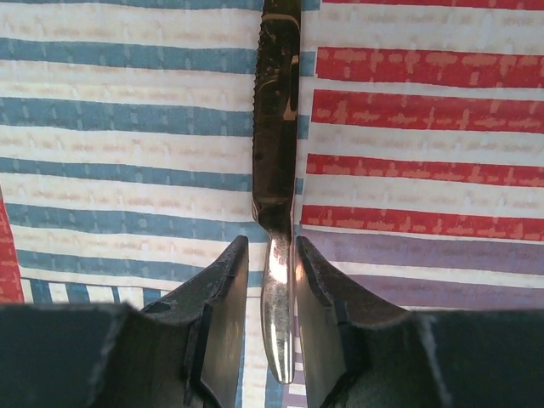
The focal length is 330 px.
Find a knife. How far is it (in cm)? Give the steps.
Position in the image: (278, 53)
Edge pixels: (252, 190), (294, 191)
Span in the image = sqrt((294 - 252)^2 + (191 - 190)^2) = 42 px
True span ≈ 1.8 cm
Depth = focal length * true span / span in the image = 330 * 1.8 / 42 = 14.1 cm
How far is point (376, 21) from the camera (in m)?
0.128
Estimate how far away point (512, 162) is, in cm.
14.3
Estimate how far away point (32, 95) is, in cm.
14.7
